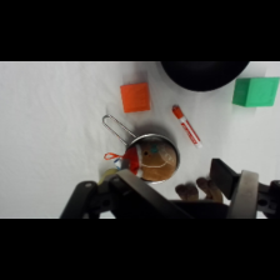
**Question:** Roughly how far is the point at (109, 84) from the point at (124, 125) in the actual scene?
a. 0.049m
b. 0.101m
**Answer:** b.

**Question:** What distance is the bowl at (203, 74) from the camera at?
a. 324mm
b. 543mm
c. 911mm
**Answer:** a.

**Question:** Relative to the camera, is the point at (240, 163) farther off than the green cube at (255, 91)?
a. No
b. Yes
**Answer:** b.

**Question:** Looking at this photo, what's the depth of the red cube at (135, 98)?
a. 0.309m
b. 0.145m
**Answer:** a.

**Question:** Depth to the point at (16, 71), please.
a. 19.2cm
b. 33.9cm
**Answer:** b.

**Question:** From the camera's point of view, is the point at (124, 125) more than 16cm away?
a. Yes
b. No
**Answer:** a.

